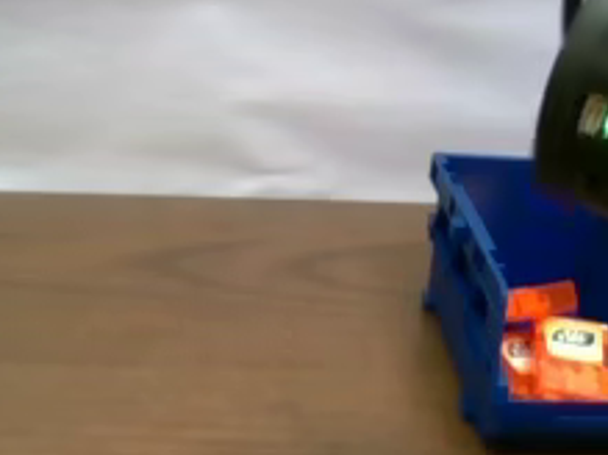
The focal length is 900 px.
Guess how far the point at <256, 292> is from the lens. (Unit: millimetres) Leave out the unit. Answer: 513
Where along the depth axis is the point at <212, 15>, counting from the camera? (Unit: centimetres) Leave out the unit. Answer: 57.3
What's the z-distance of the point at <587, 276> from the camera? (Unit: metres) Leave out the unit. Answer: 0.491
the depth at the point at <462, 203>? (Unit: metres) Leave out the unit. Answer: 0.428
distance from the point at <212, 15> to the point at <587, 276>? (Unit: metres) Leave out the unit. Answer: 0.275
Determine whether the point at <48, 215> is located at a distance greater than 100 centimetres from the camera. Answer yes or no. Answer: No
